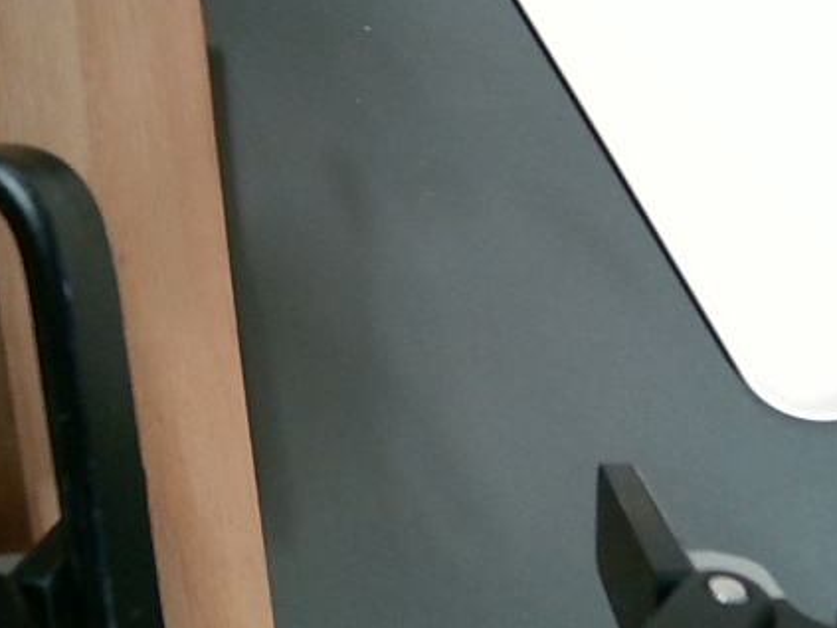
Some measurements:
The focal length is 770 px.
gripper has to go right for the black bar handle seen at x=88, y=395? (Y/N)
N

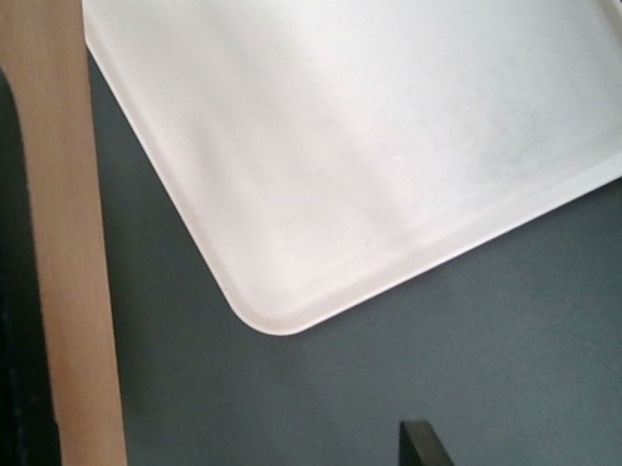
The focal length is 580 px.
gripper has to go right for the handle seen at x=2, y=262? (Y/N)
N

